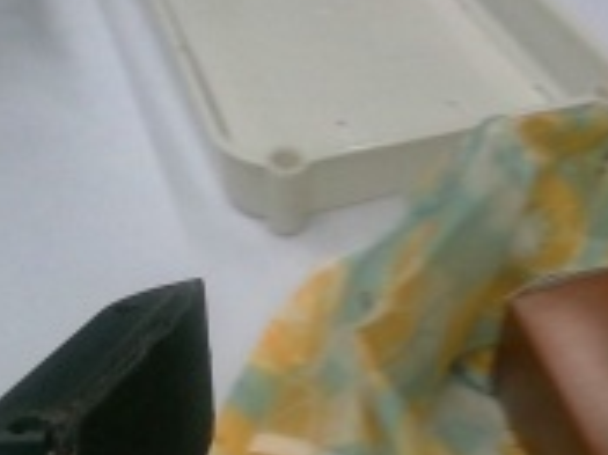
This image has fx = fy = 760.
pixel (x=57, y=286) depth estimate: 0.311 m
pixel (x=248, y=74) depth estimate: 0.411 m
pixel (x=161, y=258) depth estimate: 0.323 m
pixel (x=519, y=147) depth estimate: 0.249 m
